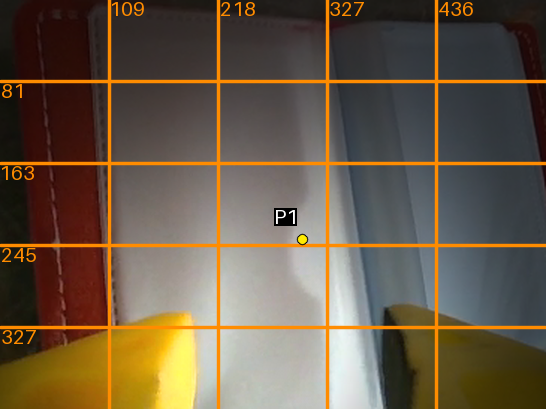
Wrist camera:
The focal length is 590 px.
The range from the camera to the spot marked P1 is 12.3 centimeters.
